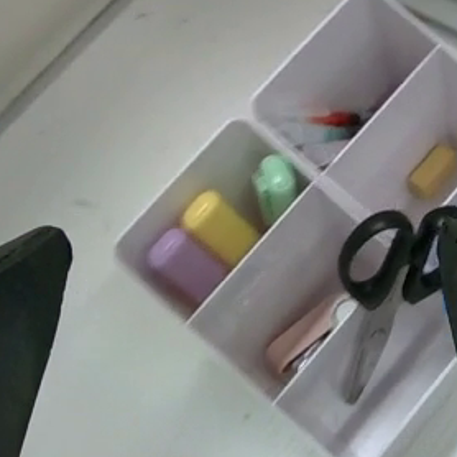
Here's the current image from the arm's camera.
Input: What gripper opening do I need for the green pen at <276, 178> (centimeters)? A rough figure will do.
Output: 2 centimeters
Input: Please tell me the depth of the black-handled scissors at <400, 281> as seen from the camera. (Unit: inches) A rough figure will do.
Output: 12 inches
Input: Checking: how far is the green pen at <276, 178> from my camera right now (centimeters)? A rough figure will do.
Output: 32 centimeters
